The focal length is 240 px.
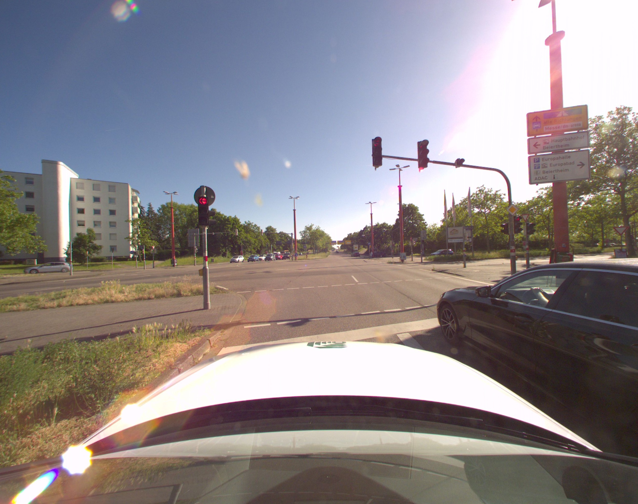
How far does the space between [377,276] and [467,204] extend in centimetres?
3140

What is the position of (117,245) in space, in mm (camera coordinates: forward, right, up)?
(55840, -48134, 1238)

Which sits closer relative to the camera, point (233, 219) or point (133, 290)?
point (133, 290)

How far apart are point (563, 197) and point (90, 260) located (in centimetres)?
8390

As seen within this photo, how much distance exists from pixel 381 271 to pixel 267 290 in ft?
35.0

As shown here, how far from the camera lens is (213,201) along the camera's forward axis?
7037 millimetres

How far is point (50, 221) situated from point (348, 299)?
6829cm

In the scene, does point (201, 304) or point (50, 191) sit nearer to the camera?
point (201, 304)

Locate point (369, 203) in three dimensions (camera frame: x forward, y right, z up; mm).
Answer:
(55413, 10604, 10753)

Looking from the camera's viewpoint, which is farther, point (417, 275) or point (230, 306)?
point (417, 275)

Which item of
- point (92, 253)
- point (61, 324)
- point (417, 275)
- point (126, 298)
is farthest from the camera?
point (92, 253)

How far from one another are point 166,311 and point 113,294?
4.51m

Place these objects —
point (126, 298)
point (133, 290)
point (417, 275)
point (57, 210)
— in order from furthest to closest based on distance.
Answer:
point (57, 210) → point (417, 275) → point (133, 290) → point (126, 298)

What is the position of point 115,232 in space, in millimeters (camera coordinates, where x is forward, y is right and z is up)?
(55638, -48567, 4175)

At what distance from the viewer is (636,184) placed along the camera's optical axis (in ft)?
74.7

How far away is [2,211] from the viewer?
32772 mm

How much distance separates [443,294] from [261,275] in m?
14.6

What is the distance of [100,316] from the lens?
20.9 feet

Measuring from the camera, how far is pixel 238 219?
66497mm

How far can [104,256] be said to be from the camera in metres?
54.6

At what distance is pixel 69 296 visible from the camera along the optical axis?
342 inches

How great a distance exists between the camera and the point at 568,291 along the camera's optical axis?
2.09 m

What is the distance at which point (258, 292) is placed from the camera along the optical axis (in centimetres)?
971
